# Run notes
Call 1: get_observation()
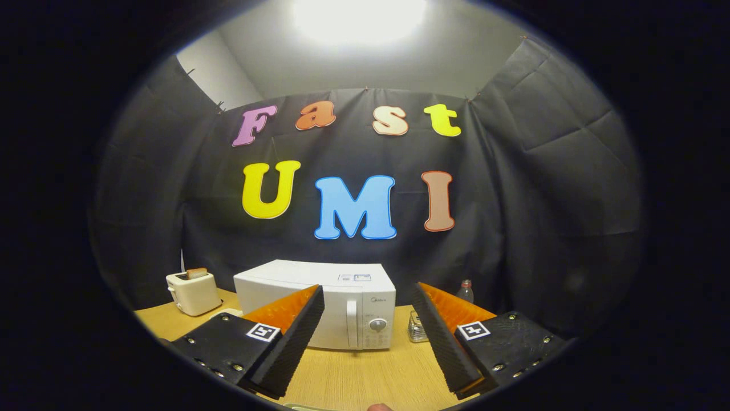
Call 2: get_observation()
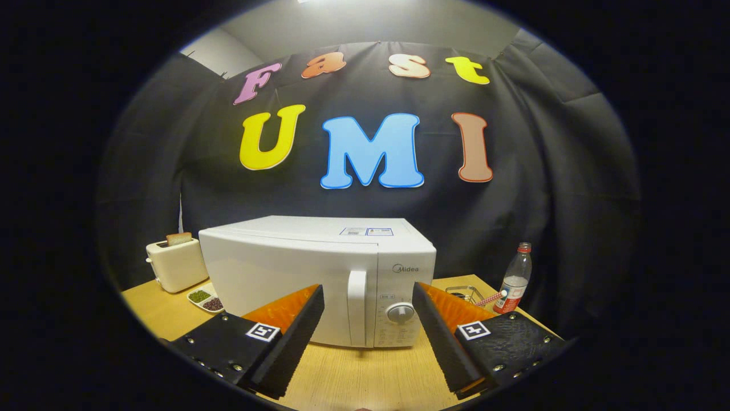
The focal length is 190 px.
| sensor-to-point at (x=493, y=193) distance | 54.4 cm. |
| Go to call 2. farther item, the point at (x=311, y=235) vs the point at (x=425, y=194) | The point at (x=425, y=194). |
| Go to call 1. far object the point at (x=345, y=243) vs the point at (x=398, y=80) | The point at (x=398, y=80). |
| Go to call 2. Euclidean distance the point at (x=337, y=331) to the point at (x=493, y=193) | 63.9 cm. |
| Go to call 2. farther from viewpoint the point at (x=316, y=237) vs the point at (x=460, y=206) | The point at (x=460, y=206). |
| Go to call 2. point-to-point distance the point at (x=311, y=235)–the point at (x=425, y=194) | 43.3 cm. |
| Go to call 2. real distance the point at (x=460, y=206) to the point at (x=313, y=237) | 50.4 cm. |
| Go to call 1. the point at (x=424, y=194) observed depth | 78.8 cm. |
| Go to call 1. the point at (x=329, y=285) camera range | 38.2 cm. |
